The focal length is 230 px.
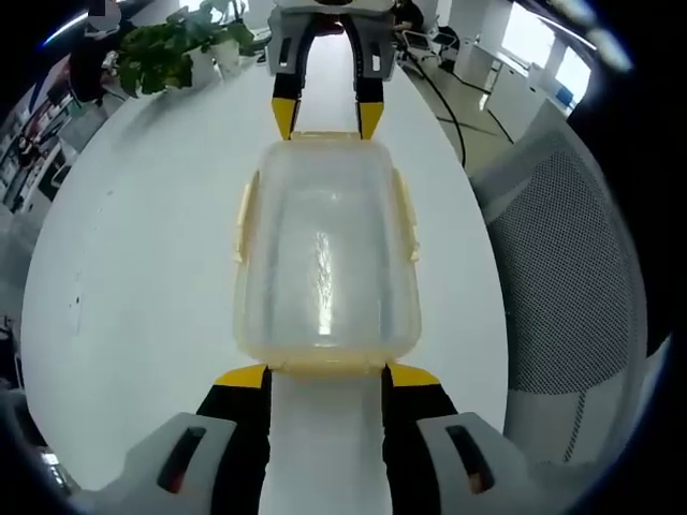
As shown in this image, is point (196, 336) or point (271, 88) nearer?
point (196, 336)

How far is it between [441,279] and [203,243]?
0.830ft

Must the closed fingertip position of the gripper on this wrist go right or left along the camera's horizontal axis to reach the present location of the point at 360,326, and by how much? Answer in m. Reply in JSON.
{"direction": "right", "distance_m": 0.021}

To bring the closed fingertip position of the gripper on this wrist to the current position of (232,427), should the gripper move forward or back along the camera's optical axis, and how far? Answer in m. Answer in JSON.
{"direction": "back", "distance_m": 0.072}

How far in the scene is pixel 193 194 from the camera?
24.6 centimetres

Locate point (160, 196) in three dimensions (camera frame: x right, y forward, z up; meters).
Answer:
(-0.254, 0.246, 0.091)

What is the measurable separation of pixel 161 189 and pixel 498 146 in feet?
7.648

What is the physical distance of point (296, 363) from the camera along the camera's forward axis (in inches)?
4.29

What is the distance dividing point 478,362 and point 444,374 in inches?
1.58

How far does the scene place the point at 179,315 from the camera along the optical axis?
18.6cm

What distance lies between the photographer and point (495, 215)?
25.4 centimetres

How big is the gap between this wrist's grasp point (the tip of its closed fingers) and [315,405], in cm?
8.1

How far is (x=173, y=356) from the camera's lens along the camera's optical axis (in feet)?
0.553

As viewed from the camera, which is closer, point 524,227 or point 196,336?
point 196,336

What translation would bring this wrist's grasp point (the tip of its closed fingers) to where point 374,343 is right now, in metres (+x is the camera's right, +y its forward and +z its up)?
(0.032, 0.046, -0.016)

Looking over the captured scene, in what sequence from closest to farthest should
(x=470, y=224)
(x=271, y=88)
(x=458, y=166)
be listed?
(x=470, y=224) < (x=458, y=166) < (x=271, y=88)

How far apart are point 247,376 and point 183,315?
0.489 feet

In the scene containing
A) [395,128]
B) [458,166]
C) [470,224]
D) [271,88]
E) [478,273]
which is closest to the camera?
[478,273]

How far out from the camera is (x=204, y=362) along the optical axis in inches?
6.69

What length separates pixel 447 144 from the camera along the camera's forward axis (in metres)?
0.299

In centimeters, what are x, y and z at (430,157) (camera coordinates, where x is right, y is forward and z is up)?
(13.5, 28.2, 14.7)

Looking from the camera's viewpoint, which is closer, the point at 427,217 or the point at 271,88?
the point at 427,217

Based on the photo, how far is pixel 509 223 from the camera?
0.237 meters

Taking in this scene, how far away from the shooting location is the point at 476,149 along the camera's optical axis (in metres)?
1.430

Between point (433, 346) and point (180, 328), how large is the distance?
0.797 ft

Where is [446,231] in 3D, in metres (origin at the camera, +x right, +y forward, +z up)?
(0.122, 0.233, 0.032)

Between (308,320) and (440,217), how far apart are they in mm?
183
